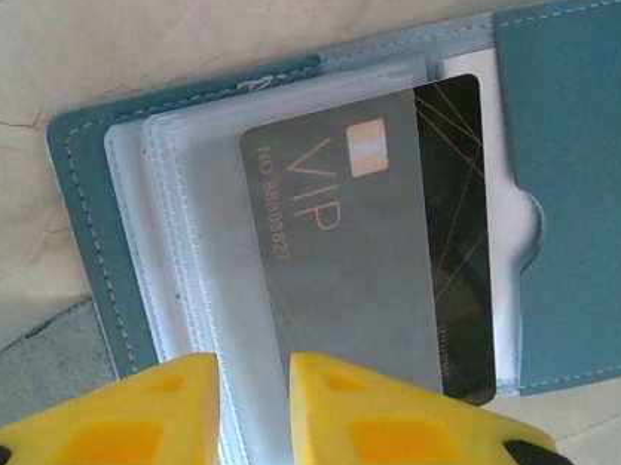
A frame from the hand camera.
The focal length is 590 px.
Input: Tell me if the wallet near [458, 205] is further right than the fingers. Yes or no?
Output: Yes.
Input: How far would my fingertips travel in a straight line to get to the grey credit card near [336, 179] (inches)? Roughly is fine.
Output: 2 inches.
Input: How far forward must the end effector still travel before its fingertips draw level with the wallet near [458, 205] (inches)? Roughly is fine.
Output: 2 inches.
